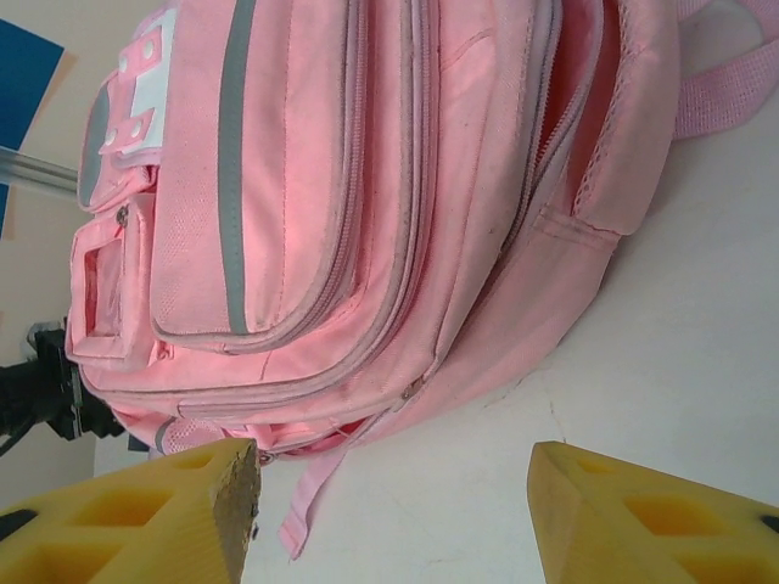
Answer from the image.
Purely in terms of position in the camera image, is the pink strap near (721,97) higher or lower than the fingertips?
higher

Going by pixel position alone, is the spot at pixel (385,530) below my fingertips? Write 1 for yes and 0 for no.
1

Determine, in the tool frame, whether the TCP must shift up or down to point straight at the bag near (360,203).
up

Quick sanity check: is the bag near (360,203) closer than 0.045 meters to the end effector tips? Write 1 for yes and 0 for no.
0

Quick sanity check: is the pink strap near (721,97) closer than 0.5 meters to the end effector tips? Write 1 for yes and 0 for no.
1

